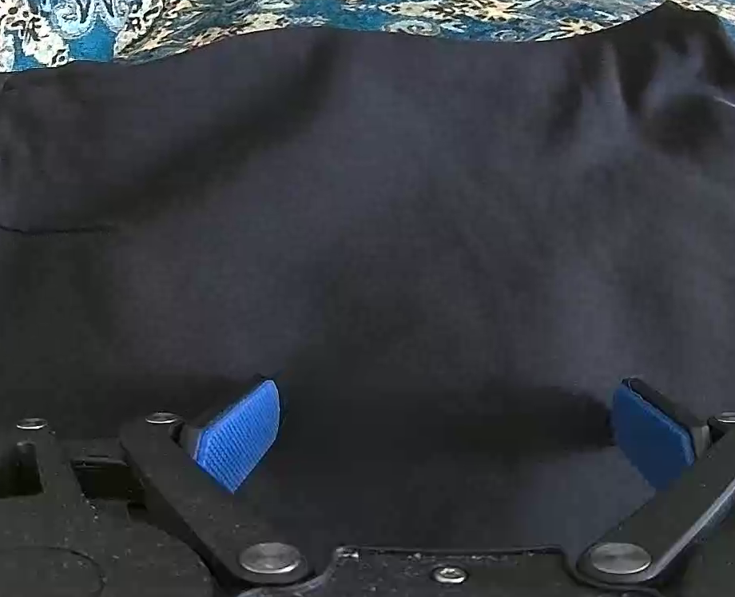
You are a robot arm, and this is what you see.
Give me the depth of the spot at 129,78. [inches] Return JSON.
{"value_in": 8.2}
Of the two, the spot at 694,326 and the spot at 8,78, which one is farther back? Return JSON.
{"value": "spot at 8,78"}
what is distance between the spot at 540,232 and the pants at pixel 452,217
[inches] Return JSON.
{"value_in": 1.1}
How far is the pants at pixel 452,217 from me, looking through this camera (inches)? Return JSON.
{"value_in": 7.4}
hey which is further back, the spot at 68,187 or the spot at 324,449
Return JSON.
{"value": "spot at 68,187"}
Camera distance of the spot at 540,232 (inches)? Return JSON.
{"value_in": 7.2}
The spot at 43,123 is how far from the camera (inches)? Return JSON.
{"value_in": 8.2}
